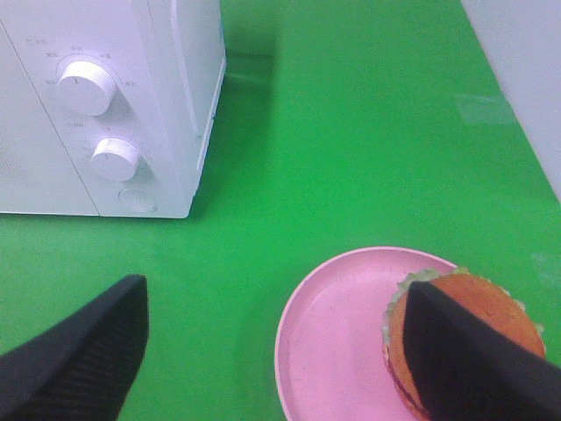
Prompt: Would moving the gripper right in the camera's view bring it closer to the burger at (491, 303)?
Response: yes

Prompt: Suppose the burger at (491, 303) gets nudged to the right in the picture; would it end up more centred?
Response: no

